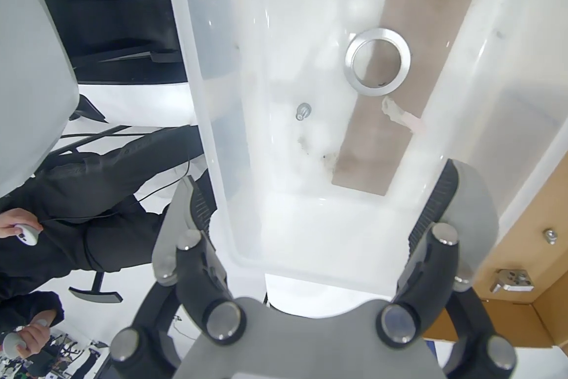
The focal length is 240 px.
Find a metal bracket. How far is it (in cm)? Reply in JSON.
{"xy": [512, 281], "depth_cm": 29.7}
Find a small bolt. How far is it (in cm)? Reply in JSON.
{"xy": [304, 111], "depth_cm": 22.2}
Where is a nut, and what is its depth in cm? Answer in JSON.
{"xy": [551, 236], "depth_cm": 26.1}
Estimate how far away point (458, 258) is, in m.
0.07
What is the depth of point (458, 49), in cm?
18.1
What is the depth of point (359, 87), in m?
0.20
